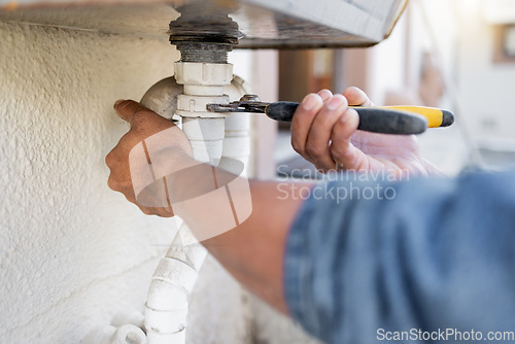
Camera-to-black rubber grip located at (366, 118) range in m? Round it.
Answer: 0.60
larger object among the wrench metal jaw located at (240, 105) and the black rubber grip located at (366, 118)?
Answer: black rubber grip
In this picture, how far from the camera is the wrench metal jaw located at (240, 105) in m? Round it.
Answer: 0.69
